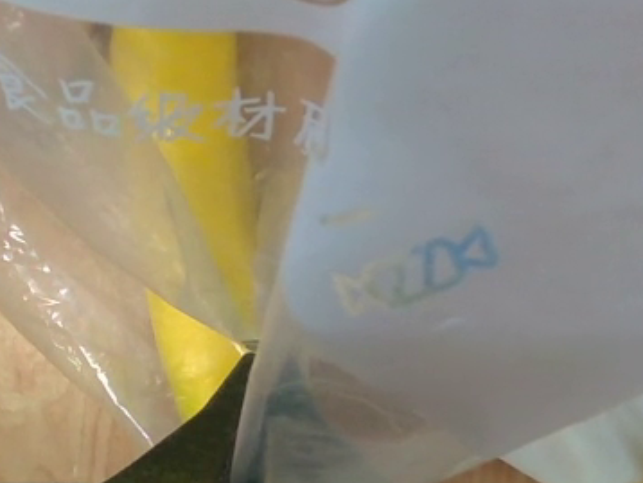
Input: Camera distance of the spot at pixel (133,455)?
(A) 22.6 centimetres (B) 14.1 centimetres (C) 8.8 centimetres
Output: (A)
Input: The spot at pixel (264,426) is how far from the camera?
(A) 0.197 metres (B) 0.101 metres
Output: (B)
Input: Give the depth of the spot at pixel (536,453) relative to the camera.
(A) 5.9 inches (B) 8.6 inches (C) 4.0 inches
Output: (B)
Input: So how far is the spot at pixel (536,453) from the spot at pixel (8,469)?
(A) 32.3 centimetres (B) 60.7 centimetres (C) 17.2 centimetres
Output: (C)
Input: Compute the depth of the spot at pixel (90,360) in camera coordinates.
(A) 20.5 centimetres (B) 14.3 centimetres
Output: (A)
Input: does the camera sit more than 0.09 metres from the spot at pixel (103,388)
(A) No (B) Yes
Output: (B)
